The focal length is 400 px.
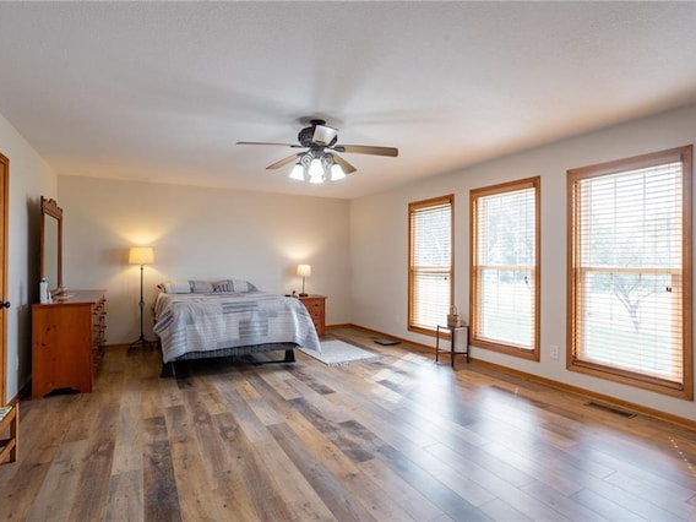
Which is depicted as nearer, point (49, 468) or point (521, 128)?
point (49, 468)

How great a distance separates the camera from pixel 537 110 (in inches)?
120

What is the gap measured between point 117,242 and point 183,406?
325cm

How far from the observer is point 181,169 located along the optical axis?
195 inches

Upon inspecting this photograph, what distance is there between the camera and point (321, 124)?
3158 millimetres

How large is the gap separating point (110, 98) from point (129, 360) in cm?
328

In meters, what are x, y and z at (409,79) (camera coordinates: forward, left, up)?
(2.50, -0.39, 1.14)

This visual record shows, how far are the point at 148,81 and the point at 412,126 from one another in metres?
2.00

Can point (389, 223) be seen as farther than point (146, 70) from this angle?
Yes

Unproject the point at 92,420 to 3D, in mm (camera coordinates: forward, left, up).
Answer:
(3004, 1934, -1210)

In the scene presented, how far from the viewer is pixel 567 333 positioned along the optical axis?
3.78m

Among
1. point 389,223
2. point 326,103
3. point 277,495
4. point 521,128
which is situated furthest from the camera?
point 389,223

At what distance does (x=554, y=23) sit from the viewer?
6.34ft

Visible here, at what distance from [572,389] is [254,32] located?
3862 mm

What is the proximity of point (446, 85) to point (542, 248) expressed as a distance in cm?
217

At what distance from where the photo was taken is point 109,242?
18.1 ft

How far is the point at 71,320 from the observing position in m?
3.67

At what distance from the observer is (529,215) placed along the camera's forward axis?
13.7ft

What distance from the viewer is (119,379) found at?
408 centimetres

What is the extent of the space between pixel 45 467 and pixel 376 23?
305 centimetres

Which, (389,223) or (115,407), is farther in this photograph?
(389,223)

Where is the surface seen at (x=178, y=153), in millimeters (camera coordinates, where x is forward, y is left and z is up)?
(4206, 1796, 1135)

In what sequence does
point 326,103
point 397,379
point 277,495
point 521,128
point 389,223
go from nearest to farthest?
point 277,495 → point 326,103 → point 521,128 → point 397,379 → point 389,223
